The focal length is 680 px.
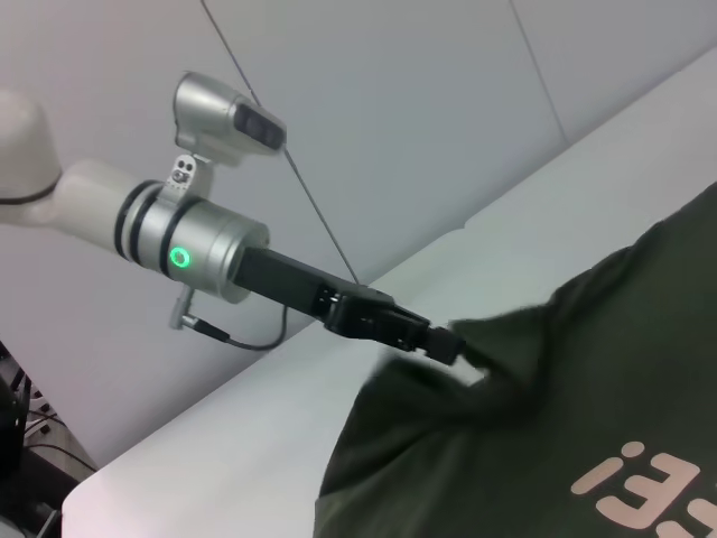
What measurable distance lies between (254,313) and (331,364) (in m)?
0.181

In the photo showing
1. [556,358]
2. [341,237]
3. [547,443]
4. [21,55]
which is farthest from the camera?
[341,237]

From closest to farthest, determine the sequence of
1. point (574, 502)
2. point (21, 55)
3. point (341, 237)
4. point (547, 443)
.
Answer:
point (574, 502)
point (547, 443)
point (21, 55)
point (341, 237)

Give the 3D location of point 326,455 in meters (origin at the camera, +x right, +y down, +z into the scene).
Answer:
(-0.033, 0.160, 0.593)

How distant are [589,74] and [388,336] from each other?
70.9cm

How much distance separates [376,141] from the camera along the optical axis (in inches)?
36.05

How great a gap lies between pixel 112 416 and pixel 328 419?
0.339 meters

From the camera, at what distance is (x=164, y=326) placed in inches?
33.27

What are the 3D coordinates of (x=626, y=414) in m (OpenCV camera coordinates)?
(0.170, 0.093, 0.445)

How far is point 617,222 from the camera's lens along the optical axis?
70.4cm

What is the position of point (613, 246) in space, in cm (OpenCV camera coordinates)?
(24.2, -2.5, 66.4)

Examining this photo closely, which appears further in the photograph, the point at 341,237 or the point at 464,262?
the point at 341,237

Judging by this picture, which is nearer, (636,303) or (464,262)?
(636,303)

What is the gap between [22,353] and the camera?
793mm

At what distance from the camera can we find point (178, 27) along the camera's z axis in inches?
31.45

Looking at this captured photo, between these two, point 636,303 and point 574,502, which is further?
point 636,303

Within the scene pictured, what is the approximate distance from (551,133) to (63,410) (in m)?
0.761

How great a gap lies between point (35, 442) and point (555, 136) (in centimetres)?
150.5

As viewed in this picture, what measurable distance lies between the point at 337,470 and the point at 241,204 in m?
0.425

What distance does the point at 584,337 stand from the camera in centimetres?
54.1

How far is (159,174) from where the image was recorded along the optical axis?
2.676ft

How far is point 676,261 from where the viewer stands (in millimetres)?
571

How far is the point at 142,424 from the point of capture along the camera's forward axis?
854 mm
